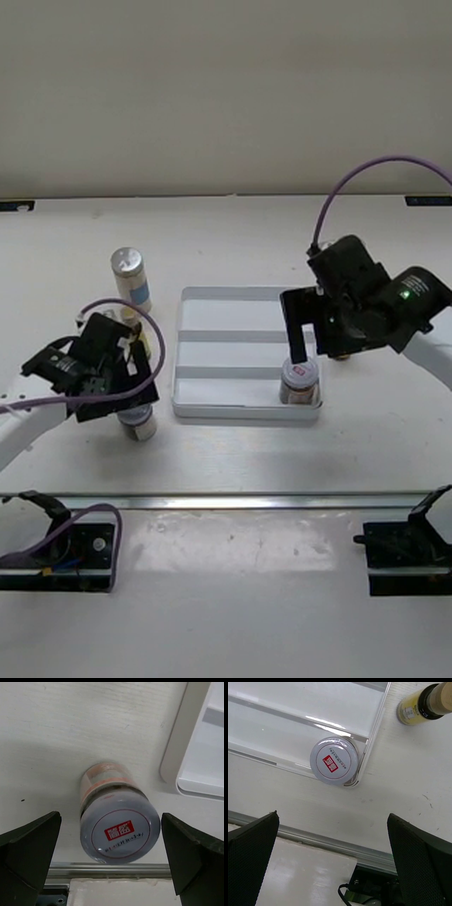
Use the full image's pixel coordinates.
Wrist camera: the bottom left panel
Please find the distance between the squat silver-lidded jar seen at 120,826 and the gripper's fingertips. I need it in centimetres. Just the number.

2.5

